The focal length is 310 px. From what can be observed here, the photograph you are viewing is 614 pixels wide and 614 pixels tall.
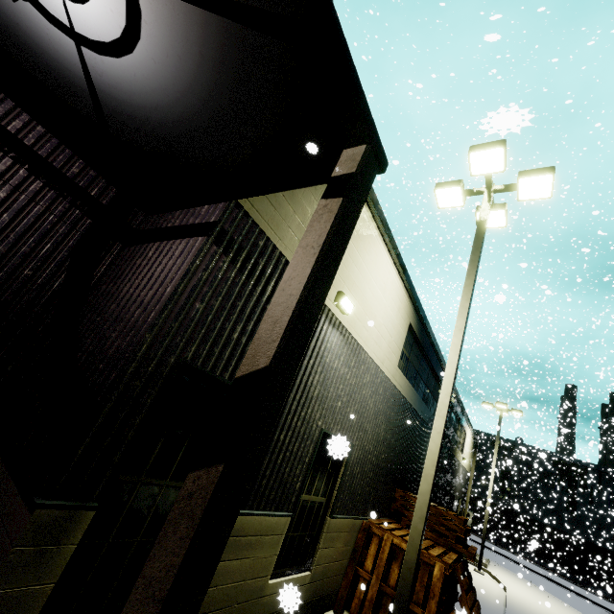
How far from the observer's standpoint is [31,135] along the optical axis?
374 cm

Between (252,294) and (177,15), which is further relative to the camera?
(252,294)

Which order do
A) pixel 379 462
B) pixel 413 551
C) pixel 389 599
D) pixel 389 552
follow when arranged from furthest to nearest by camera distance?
pixel 379 462 → pixel 389 552 → pixel 389 599 → pixel 413 551

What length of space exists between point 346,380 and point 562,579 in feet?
145

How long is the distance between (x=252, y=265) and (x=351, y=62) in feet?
8.47

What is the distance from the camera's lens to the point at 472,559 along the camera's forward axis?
320 inches

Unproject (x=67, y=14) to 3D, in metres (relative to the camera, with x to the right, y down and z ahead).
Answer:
(-1.83, -2.23, 2.35)

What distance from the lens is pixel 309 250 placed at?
6.67 feet

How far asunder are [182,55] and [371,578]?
9726mm

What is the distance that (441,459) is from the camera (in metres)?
15.1

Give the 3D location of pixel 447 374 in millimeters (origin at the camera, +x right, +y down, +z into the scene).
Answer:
(2597, 1250, 5672)

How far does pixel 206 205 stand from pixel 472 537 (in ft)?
152

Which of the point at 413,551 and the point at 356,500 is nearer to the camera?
the point at 413,551

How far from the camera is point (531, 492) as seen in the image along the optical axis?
49844 mm

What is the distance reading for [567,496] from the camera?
47.7 meters

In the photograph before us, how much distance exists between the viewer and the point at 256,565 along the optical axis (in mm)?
4738

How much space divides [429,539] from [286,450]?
682cm

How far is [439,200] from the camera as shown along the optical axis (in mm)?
8148

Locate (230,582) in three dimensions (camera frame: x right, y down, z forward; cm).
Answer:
(-108, 389, 433)

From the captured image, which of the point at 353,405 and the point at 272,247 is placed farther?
the point at 353,405

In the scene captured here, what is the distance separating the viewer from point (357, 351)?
6.82 metres

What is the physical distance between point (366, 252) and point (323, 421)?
11.9 ft

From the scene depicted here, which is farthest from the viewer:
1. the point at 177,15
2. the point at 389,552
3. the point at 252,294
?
the point at 389,552
